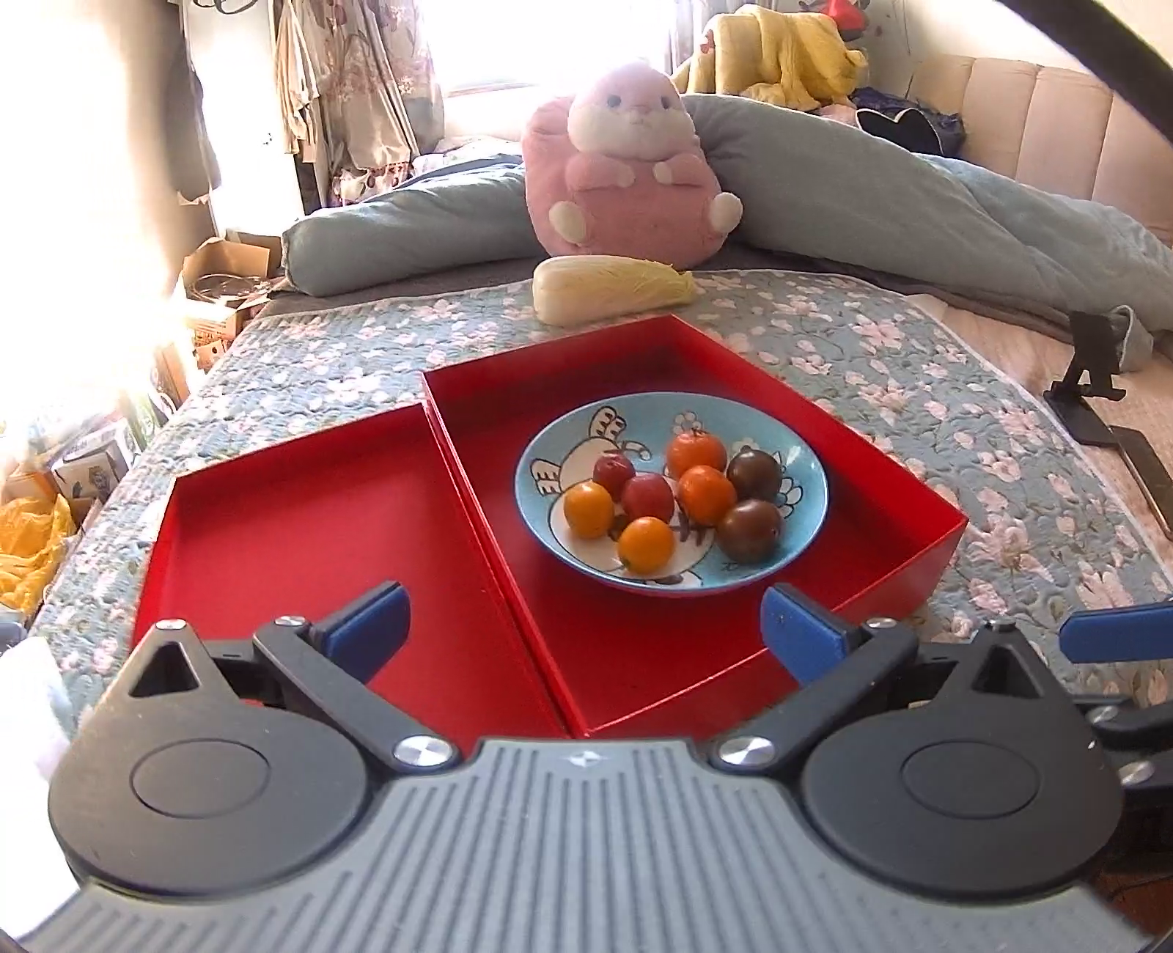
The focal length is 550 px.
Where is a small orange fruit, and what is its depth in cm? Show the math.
Position in the image: (645, 544)
Edges: (622, 562), (669, 528)
Span in pixels = √((669 − 622)² + (562 − 528)²) = 58 px
Actual span ≈ 3.3 cm
Depth = focal length × actual span / span in pixels = 550 × 3.3 / 58 = 31.3 cm
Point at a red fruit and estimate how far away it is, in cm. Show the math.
Position in the image: (645, 494)
Edges: (622, 494), (674, 499)
Span in pixels = √((674 − 622)² + (499 − 494)²) = 52 px
Actual span ≈ 3.3 cm
Depth = focal length × actual span / span in pixels = 550 × 3.3 / 52 = 34.9 cm
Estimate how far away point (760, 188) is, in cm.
79.1
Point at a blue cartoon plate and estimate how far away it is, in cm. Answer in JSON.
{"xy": [637, 425], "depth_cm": 42.5}
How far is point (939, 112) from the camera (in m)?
1.353
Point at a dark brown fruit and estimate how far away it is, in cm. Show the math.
Position in the image: (751, 527)
Edges: (740, 563), (757, 500)
Span in pixels = √((757 − 740)² + (563 − 500)²) = 65 px
Actual span ≈ 3.7 cm
Depth = focal length × actual span / span in pixels = 550 × 3.7 / 65 = 31.3 cm
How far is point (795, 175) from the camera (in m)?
0.758
